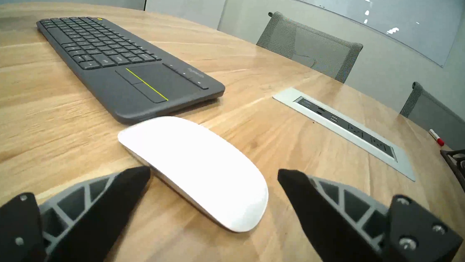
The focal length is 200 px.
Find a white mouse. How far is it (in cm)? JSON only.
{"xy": [202, 166], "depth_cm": 12.0}
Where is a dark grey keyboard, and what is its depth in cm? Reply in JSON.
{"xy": [95, 46], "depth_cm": 25.2}
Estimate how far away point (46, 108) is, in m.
0.148
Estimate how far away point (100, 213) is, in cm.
7.0
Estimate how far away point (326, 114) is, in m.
0.342
